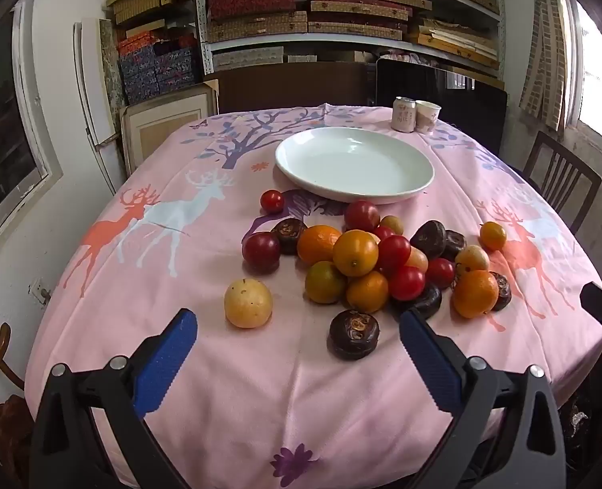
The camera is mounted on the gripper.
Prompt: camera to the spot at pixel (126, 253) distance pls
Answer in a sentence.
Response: From where the picture was taken, the spot at pixel (126, 253) is about 0.255 metres away.

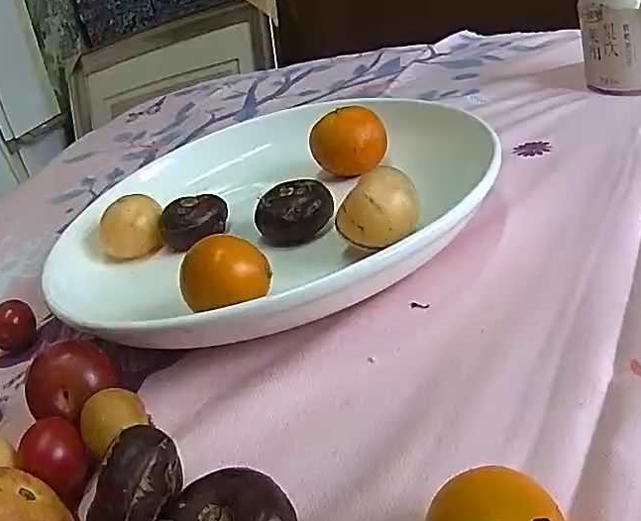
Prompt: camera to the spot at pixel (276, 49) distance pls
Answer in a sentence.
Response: From where the picture was taken, the spot at pixel (276, 49) is about 1.354 metres away.

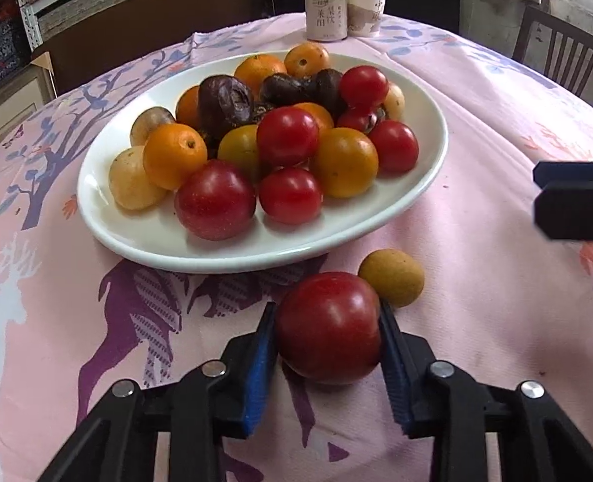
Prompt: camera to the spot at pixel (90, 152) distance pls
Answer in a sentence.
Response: From where the picture was taken, the spot at pixel (90, 152) is about 0.182 metres away.

